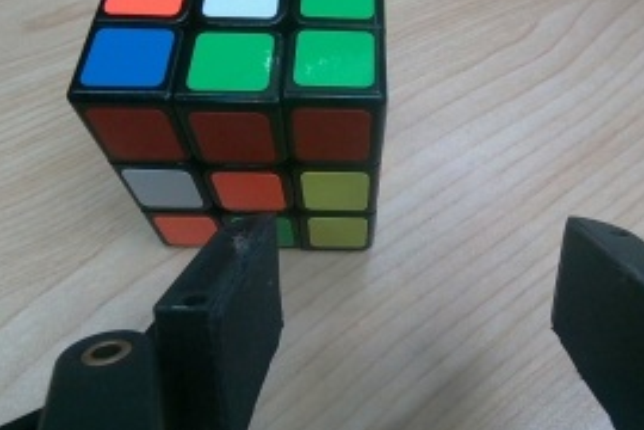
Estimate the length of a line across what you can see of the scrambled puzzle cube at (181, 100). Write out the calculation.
Physical span: about 5.4 cm
Edge pixels: (70, 100), (385, 100)
Span in pixels = 385 - 70 = 315 px
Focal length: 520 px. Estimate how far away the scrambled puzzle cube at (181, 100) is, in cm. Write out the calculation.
Depth = focal length * physical span / span in pixels = 520 * 5.4 / 315 = 8.9 cm
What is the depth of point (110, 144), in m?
0.098
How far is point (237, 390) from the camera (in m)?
0.072
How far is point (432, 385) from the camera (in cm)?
12.4
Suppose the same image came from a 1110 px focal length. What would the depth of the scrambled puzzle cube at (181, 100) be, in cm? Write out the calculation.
Depth = focal length * physical span / span in pixels = 1110 * 5.4 / 315 = 19.0 cm
